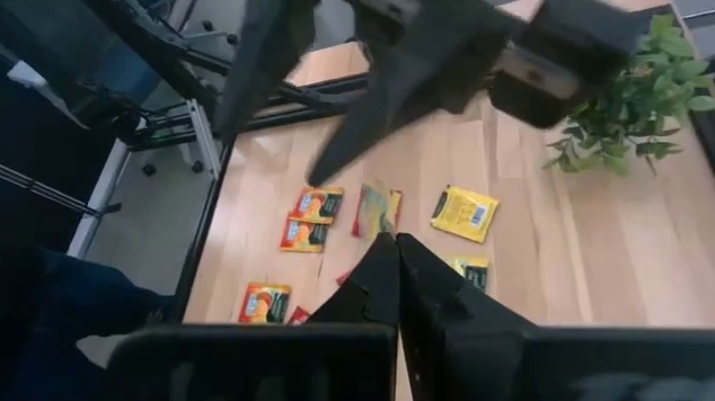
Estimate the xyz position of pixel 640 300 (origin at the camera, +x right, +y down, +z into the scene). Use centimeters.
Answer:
(29.5, 10.4, 37.9)

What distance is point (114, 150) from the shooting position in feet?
8.072

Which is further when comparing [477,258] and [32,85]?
[32,85]

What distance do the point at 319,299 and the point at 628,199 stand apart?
1.325 ft

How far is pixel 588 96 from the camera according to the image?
13.2 centimetres

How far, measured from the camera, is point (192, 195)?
2011 millimetres

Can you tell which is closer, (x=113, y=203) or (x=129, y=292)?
(x=129, y=292)

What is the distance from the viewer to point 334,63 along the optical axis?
730 millimetres

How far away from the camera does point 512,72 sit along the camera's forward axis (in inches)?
5.75

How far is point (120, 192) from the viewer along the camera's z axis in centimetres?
227.9

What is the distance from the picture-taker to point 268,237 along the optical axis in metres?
0.590

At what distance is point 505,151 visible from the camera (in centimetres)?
51.4

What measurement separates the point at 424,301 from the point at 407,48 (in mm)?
90

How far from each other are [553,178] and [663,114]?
0.456ft

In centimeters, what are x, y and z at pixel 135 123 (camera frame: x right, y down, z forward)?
(-48.5, -16.9, 79.4)

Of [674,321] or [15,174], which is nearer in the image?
[674,321]

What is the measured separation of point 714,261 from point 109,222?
2.582m

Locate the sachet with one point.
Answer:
(379, 210)
